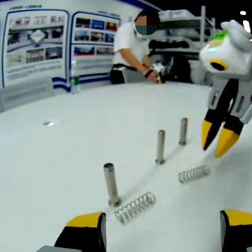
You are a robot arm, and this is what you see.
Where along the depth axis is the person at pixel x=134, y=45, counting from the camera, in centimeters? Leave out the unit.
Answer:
146.6
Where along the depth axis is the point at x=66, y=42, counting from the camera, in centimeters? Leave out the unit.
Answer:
193.8
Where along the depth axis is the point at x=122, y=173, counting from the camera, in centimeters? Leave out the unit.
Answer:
24.3
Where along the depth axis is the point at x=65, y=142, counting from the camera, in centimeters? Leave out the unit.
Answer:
35.5
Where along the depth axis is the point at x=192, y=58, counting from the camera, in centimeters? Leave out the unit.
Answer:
218.7
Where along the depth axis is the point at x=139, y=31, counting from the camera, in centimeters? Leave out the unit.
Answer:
136.1
